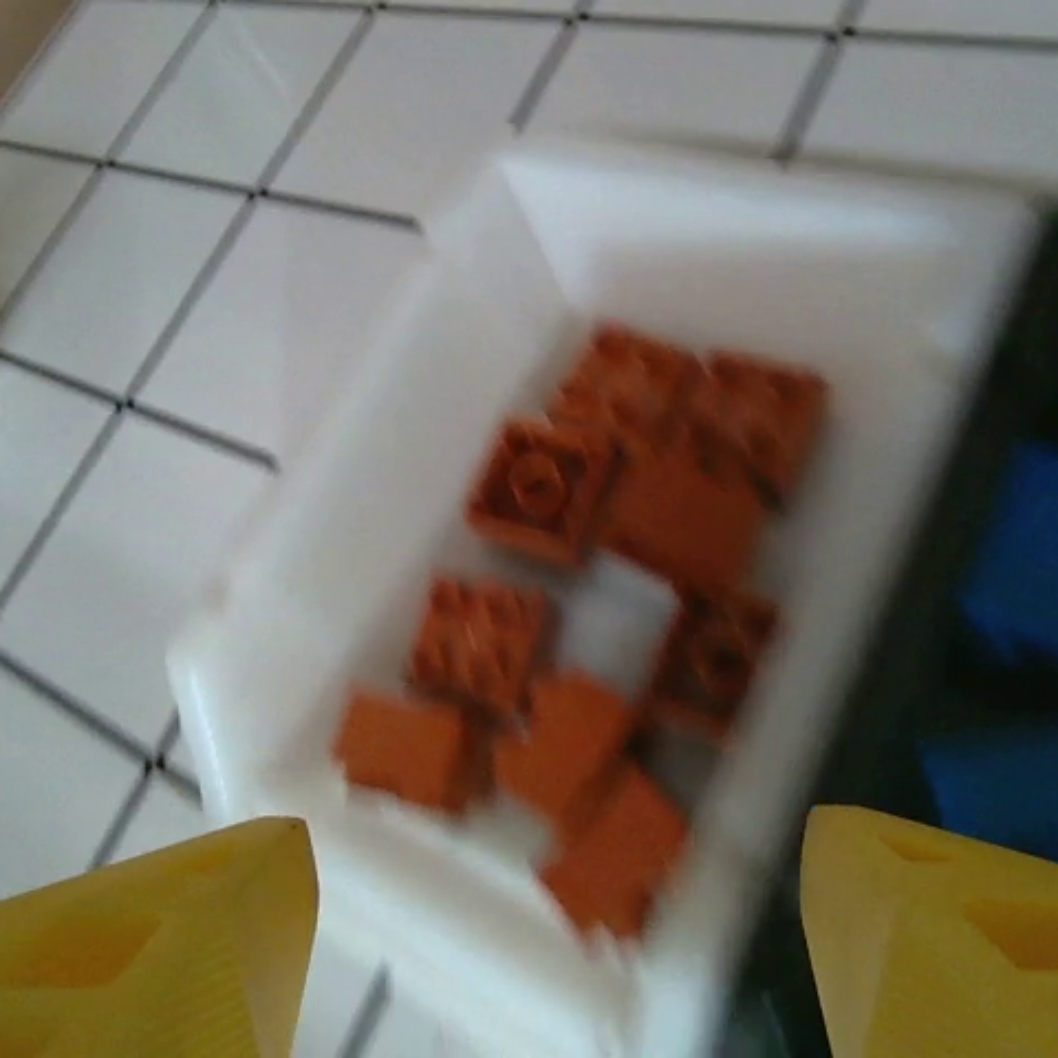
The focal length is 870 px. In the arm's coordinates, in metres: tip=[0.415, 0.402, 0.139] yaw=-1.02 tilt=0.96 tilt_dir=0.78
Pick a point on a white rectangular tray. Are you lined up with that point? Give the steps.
White rectangular tray: at (713, 208)
Going straight down, the gripper lands at: (647, 890)
Offset right in the image ≈ 0.024 m
Offset up in the image ≈ 0.129 m
Image right, in the arm's axes = (cos(yaw), sin(yaw)) = (cos(-1.02), sin(-1.02)) = (0.523, -0.852)
Image up, in the arm's axes = (-sin(yaw), cos(yaw)) = (0.852, 0.523)
Move = offset right × image right + offset up × image up = 0.024 × (0.523, -0.852) + 0.129 × (0.852, 0.523) = (0.122, 0.047) m
New position = tip + move = (0.415, 0.402) + (0.122, 0.047) = (0.537, 0.449) m
Distance to move = √(0.122² + 0.047²) = 0.131 m
Lined up (within 0.02 m)? 0.131 ≥ 0.02, so no
